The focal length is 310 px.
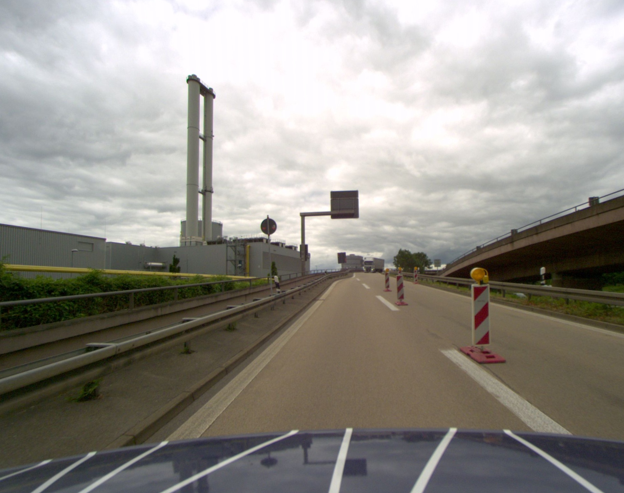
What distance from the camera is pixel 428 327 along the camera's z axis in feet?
26.9

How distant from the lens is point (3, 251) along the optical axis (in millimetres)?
40847

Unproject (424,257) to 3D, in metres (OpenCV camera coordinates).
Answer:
(28.94, 2.73, 75.30)

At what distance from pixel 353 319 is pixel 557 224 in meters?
16.0

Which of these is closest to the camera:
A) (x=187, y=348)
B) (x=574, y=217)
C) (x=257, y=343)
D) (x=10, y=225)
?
(x=187, y=348)

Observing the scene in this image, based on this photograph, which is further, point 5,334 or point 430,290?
point 430,290

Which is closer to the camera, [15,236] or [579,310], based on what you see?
[579,310]

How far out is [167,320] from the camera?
6.52 meters

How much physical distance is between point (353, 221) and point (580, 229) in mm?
19366

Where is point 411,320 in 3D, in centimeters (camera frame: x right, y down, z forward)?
(322, 237, 930)

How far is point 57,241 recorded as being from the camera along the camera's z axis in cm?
4599

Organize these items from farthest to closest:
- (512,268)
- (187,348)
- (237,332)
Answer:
1. (512,268)
2. (237,332)
3. (187,348)

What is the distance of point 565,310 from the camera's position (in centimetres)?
838

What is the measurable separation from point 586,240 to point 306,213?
22152 mm

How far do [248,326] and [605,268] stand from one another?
78.3 ft

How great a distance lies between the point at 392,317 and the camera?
10233 millimetres

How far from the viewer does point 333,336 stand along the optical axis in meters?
7.81

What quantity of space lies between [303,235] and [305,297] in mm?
13771

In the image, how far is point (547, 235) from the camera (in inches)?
722

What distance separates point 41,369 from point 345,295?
15763 millimetres

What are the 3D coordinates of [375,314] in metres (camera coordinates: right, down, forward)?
(2.46, 2.56, 11.26)

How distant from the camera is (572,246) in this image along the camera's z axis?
19008 mm
